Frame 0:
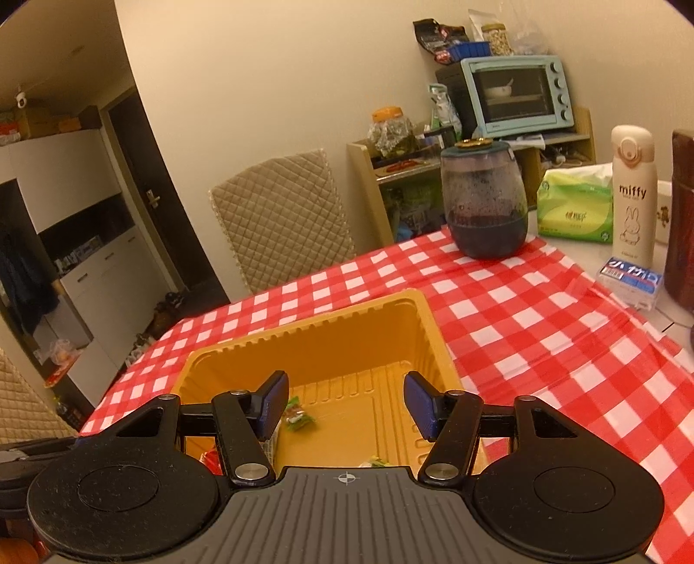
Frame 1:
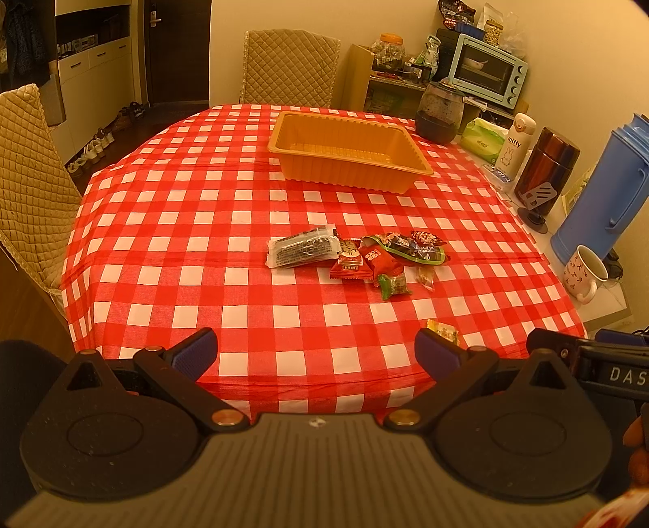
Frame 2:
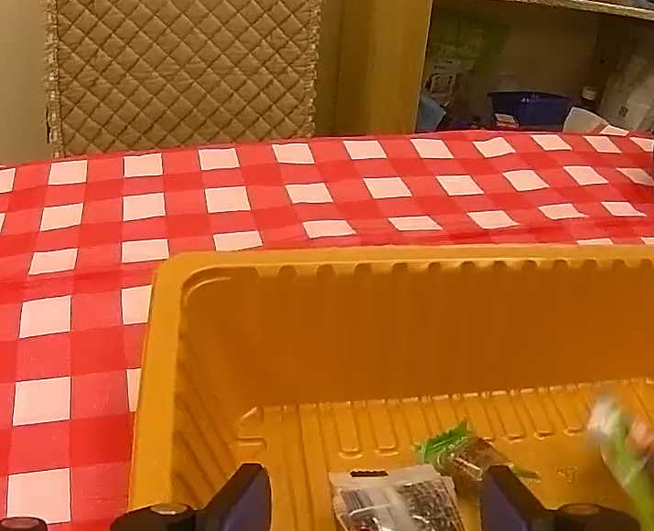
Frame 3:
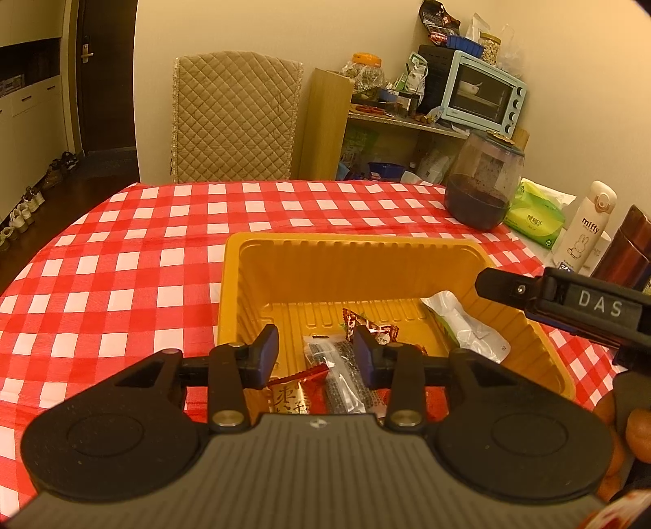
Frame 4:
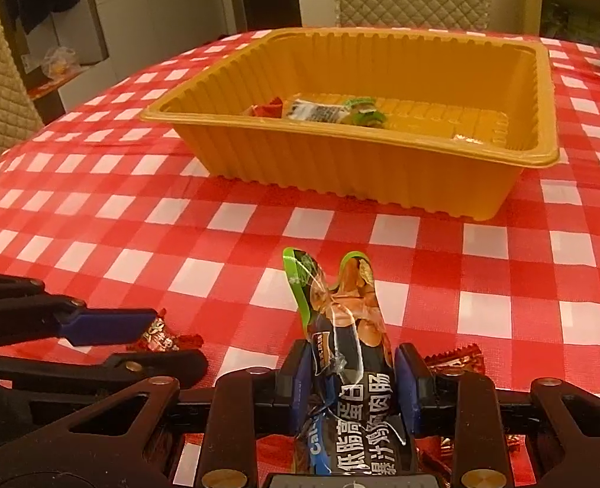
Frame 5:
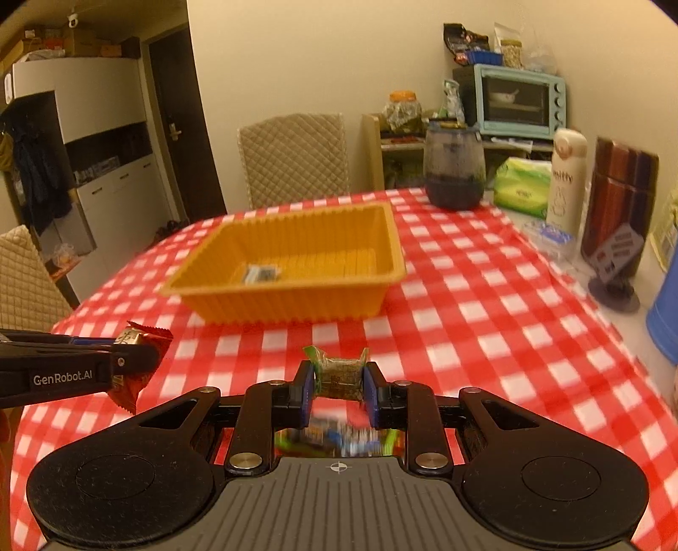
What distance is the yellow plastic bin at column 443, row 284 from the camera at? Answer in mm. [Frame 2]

About 286mm from the camera.

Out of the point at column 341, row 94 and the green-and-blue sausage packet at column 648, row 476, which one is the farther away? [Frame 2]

The point at column 341, row 94, I'd say.

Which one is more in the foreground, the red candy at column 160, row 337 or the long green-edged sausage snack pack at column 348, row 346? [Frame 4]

The long green-edged sausage snack pack is closer to the camera.

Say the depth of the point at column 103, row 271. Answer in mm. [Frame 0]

Roughly 1989mm from the viewpoint.

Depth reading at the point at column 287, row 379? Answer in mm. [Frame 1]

Its depth is about 267mm.

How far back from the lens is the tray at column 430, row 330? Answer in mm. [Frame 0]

The depth is 257mm.

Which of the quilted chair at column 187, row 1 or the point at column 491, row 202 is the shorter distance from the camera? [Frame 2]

the point at column 491, row 202

